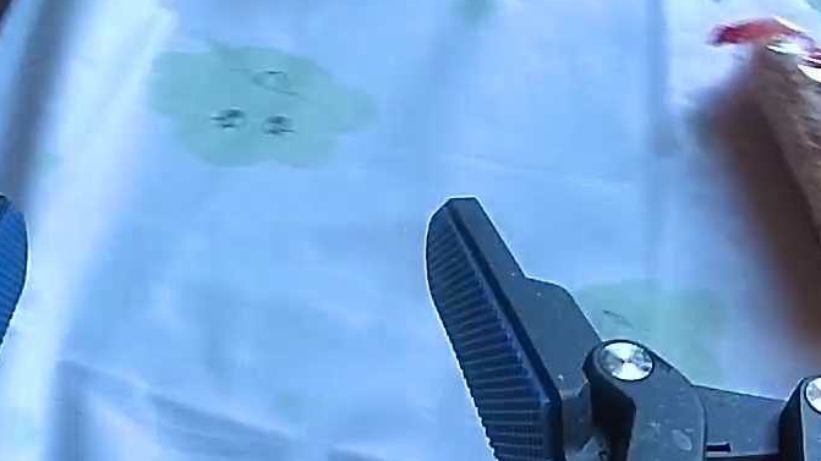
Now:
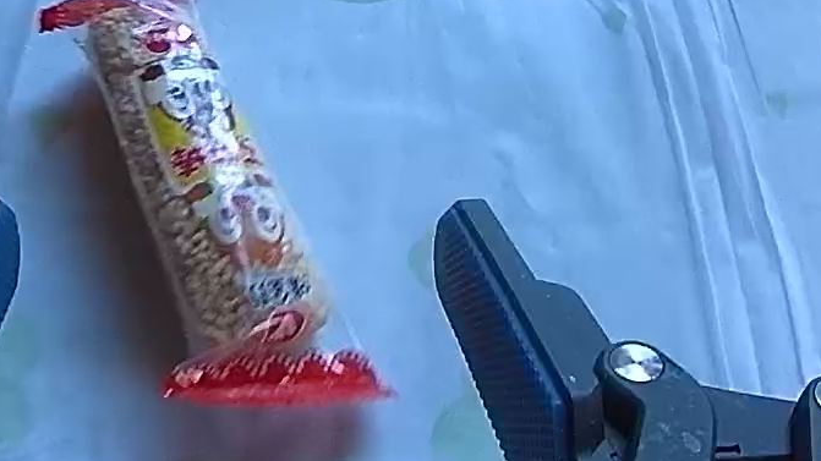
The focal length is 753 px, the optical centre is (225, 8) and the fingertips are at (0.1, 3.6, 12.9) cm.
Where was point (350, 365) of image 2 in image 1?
out of view
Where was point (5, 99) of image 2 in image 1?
[661, 101]
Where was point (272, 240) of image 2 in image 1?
out of view
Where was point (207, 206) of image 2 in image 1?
out of view
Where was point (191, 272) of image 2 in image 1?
out of view
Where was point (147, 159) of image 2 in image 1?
out of view
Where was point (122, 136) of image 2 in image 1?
[808, 138]
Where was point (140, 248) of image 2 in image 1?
[791, 233]
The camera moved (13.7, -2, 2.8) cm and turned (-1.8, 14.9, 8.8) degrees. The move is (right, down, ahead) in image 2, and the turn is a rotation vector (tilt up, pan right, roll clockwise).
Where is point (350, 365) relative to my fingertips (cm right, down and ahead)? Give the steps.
Same point in image 1: out of view, so can't triangulate
Depth ≈ 13.5 cm
Right of the camera ≈ 2.5 cm
Down from the camera ≈ 7.0 cm
Offset = (right, down, depth) − fingertips = (2.5, 7.0, 13.5) − (0.1, 3.6, 12.9) = (2.4, 3.4, 0.6) cm
Would closing now pinch that exact spot? no
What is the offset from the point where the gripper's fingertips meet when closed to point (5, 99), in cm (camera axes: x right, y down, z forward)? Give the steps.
Same point in image 1: (661, 101)
Lens distortion: too large to triangulate
Depth ≈ 19.8 cm
Right of the camera ≈ -6.0 cm
Down from the camera ≈ 2.5 cm
Offset = (right, down, depth) − fingertips = (-6.0, 2.5, 19.8) − (0.1, 3.6, 12.9) = (-6.1, -1.1, 6.9) cm
Would closing now pinch that exact spot? no
